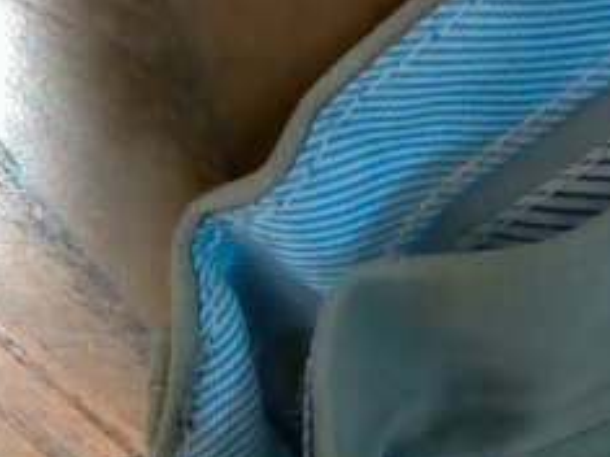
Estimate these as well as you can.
From where this photo was taken, how far away is point (351, 351) (m)?
0.08
Find the distance between point (297, 222) and the camera. Give it in m.
0.07
From where this photo was taken, how far away is point (312, 9) (m)?
0.06
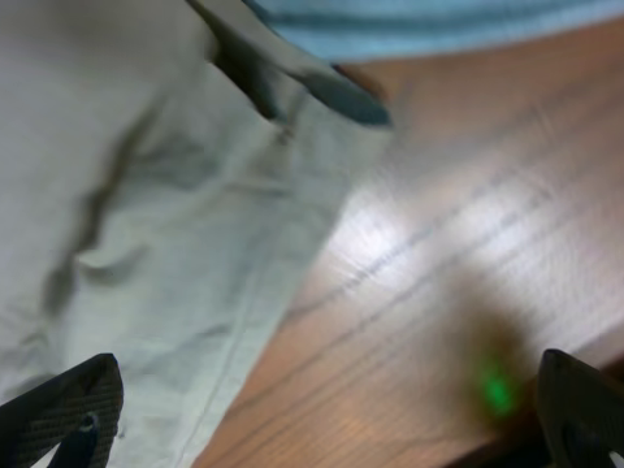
From where this photo was taken, how far away is point (174, 44) (m)?
0.14
Find the distance between point (163, 219) and the camera. Give it in m.
0.18
From where this photo was taken, how far away is point (42, 419) (m)?
0.07
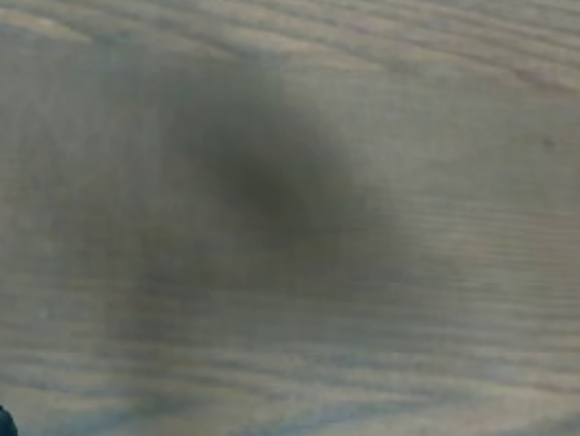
From where this photo was taken, how far away is point (486, 415) (m)?
0.33
Find the distance between point (215, 347) and the camera. Give it in m.
0.33
From where this photo was taken, how far away is point (64, 174) (m)?
0.35
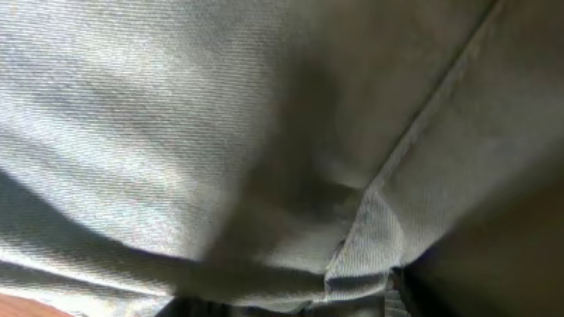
From where this photo was taken, how far away is point (519, 245) (m)?
0.09
Find the distance between point (79, 82) and the camera. Give it in m.
0.09
From where this photo was taken, how far away is point (542, 255) (m)?
0.09
